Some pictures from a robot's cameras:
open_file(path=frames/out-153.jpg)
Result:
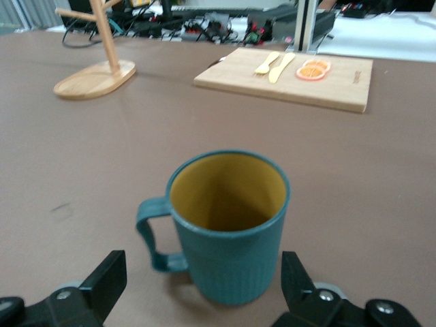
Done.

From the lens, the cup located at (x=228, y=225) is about 24cm away.
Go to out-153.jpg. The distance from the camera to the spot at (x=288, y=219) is 28cm.
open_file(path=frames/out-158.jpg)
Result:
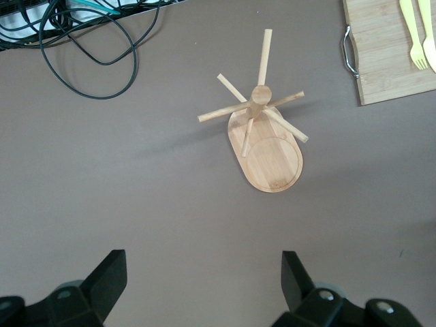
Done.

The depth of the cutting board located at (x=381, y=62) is 57cm.
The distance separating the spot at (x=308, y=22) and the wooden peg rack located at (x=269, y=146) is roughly 29cm.
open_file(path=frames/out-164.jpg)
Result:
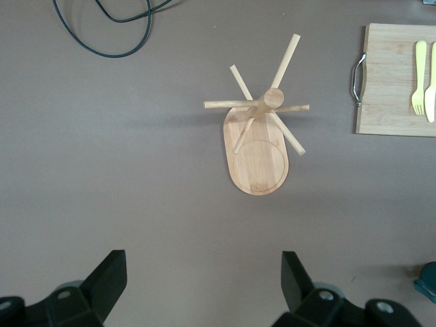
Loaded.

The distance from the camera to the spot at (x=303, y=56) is 59cm.
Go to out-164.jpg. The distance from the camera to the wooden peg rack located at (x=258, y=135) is 60cm.
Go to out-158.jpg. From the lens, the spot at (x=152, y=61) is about 62cm away.
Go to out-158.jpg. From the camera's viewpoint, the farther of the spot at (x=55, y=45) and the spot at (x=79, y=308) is the spot at (x=55, y=45).
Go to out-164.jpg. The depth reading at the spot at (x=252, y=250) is 64cm.
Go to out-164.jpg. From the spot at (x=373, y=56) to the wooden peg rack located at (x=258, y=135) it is 30cm.
